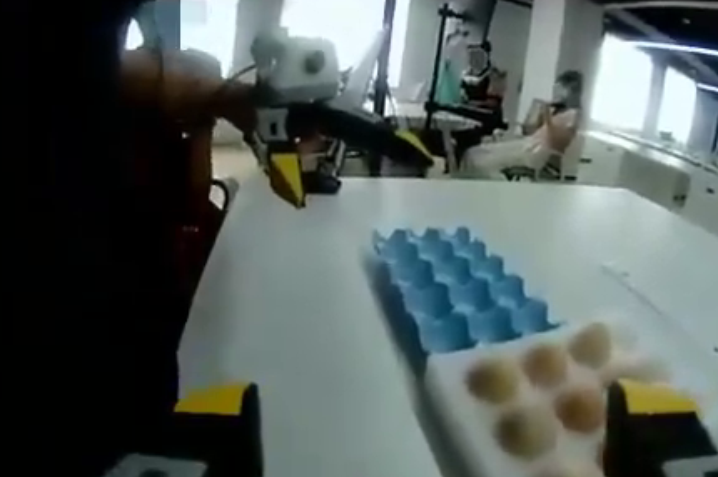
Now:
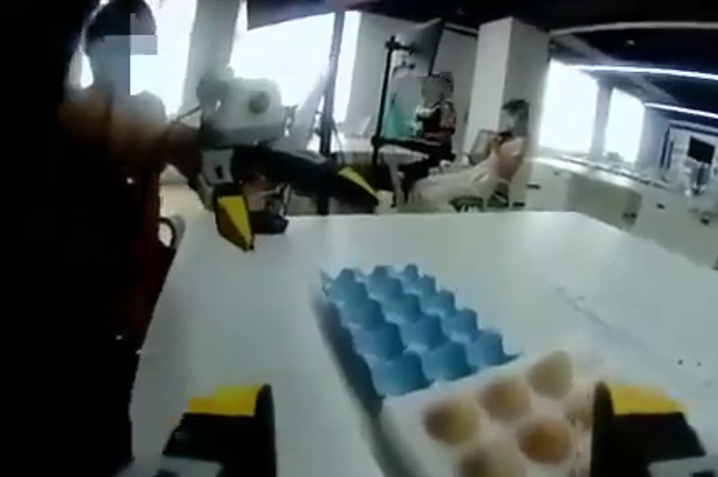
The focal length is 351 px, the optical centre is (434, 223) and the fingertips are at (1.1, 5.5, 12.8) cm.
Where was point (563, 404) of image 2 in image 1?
[600, 374]
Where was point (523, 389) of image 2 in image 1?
[562, 357]
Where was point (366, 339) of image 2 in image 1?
[415, 297]
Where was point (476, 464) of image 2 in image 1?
[512, 425]
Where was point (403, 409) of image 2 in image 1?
[446, 367]
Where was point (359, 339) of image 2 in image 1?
[409, 297]
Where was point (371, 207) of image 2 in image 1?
[424, 170]
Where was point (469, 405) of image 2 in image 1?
[511, 368]
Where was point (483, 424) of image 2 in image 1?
[522, 387]
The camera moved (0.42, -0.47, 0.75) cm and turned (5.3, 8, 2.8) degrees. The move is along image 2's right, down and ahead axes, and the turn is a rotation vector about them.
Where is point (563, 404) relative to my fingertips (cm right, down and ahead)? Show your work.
Match in image 1: (600, 374)
Lens distortion: too large to triangulate
Depth by eye ≈ 24.6 cm
Right of the camera ≈ 10.6 cm
Down from the camera ≈ 14.9 cm
Offset = (right, down, depth) - fingertips = (10.6, 14.9, 24.6) - (1.1, 5.5, 12.8) = (9.5, 9.4, 11.8) cm
Would closing now pinch that exact spot? no
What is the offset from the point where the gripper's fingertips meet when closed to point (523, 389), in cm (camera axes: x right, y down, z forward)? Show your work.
Match in image 1: (562, 357)
Lens distortion: too large to triangulate
Depth by eye ≈ 25.7 cm
Right of the camera ≈ 7.3 cm
Down from the camera ≈ 13.6 cm
Offset = (right, down, depth) - fingertips = (7.3, 13.6, 25.7) - (1.1, 5.5, 12.8) = (6.2, 8.1, 12.9) cm
Would closing now pinch that exact spot? no
